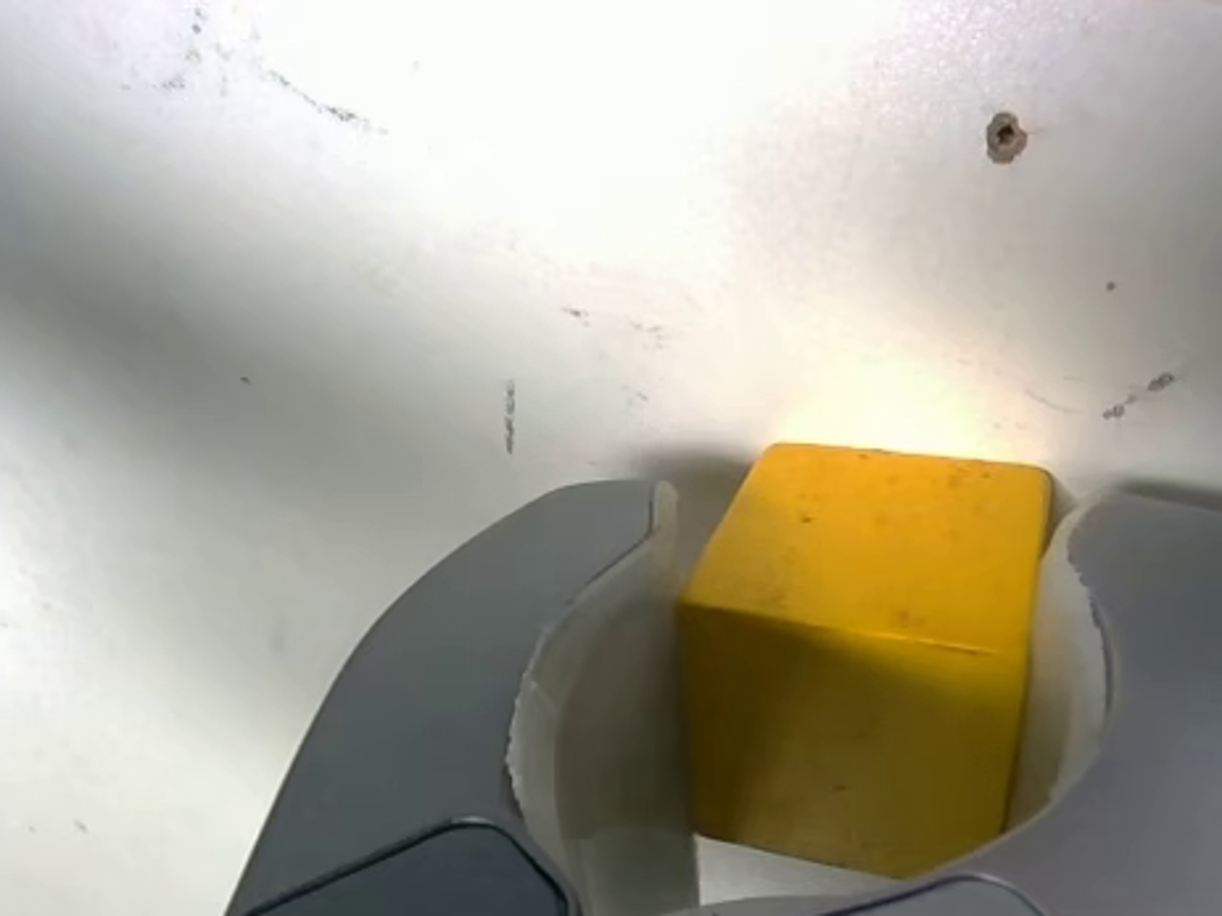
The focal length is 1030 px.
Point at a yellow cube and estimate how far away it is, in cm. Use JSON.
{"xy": [859, 592], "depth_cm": 11.6}
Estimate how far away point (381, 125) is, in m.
0.140
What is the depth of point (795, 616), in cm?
11.3
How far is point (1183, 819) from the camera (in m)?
0.066
